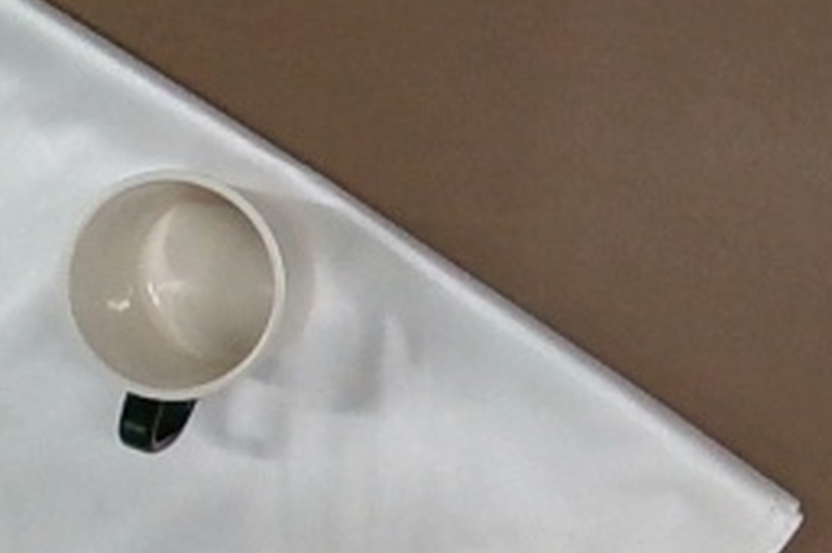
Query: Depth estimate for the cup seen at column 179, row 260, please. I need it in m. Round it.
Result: Somewhere near 0.60 m.
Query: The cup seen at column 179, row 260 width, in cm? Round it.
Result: 10 cm or so.
